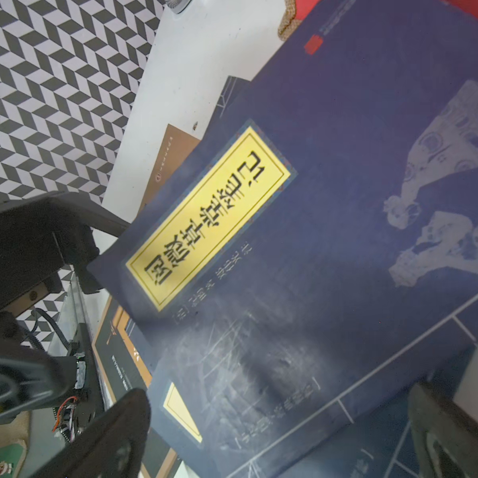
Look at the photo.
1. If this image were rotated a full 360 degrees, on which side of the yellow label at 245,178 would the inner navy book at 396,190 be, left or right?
Right
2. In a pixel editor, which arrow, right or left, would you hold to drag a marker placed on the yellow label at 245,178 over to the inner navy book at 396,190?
Right
